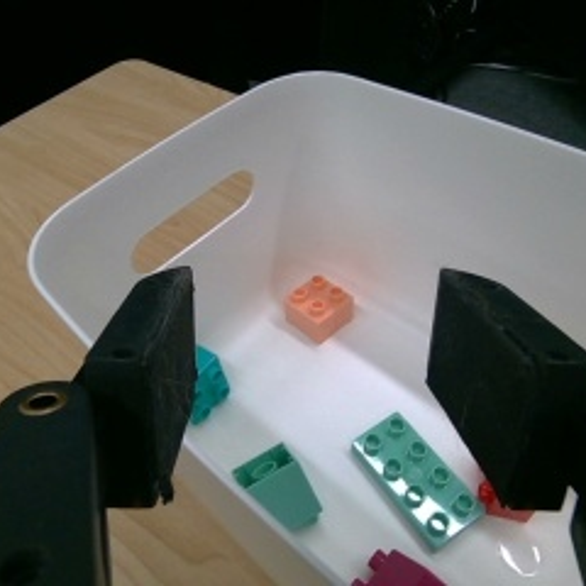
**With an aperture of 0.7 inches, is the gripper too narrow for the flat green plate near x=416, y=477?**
yes

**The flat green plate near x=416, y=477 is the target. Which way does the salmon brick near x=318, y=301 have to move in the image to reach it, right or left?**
right

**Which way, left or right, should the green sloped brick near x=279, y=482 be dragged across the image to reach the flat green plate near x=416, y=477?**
right

